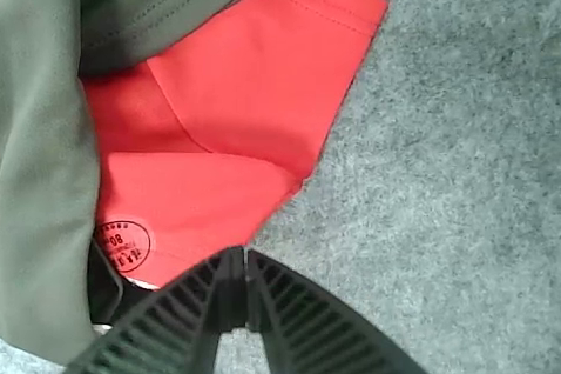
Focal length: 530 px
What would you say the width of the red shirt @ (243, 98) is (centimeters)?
8.2
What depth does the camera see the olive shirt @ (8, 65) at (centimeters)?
20.2
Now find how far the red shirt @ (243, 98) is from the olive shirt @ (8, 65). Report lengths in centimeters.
9.4
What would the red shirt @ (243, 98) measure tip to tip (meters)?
0.134
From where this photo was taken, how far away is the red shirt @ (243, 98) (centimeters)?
23.6
